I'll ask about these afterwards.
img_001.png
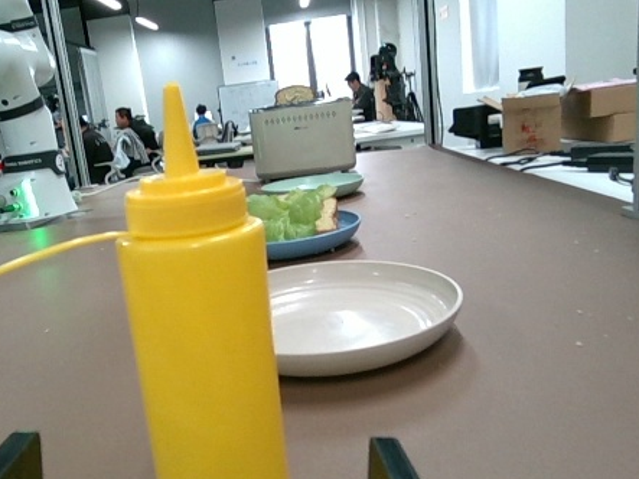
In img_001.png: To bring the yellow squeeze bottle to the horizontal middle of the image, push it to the right.
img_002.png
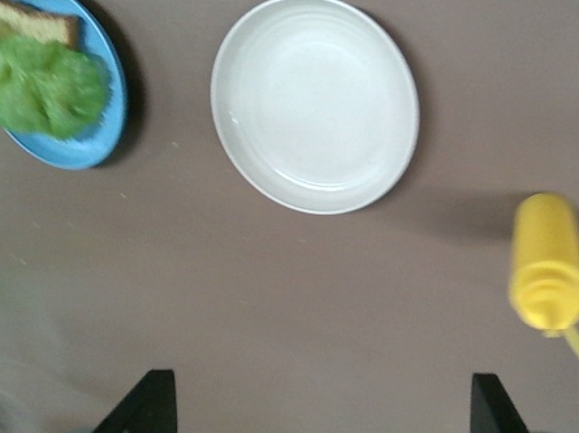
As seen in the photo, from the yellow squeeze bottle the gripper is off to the left.
